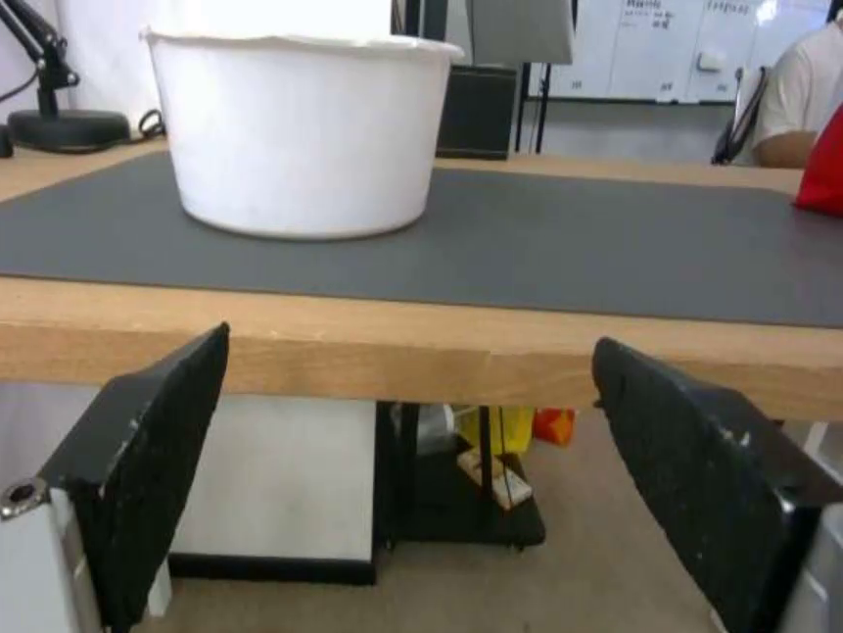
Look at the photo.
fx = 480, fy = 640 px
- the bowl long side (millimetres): 186
